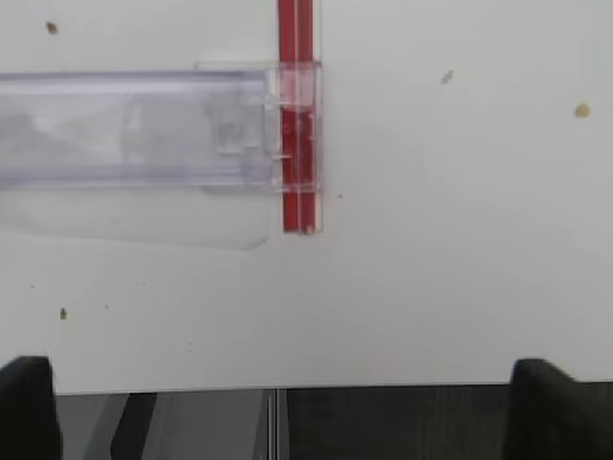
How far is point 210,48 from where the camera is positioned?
0.636 ft

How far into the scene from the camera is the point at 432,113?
204mm

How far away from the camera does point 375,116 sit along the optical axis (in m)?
0.203

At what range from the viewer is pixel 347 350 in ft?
0.748

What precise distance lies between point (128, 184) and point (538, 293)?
0.451 feet

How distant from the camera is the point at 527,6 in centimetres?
19.5

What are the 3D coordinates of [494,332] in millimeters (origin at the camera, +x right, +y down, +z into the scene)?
(63, 35, 229)

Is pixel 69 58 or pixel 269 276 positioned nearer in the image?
pixel 69 58

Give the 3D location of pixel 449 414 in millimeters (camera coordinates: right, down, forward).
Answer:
(222, 286, 1057)

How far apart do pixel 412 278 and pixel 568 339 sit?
59mm

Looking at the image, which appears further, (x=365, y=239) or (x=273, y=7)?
(x=365, y=239)

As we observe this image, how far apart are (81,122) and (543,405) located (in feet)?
0.496

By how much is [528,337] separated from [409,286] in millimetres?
45

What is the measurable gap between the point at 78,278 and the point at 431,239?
114 millimetres

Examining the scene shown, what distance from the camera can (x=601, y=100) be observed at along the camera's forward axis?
0.205 meters

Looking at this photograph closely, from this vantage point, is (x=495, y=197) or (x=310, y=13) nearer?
(x=310, y=13)

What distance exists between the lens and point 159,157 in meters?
0.202

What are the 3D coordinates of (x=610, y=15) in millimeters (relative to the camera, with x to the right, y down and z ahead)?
(88, -62, 198)

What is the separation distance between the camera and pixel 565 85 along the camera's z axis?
0.203 m

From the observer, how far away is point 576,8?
0.196 metres

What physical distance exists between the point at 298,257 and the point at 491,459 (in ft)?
3.279
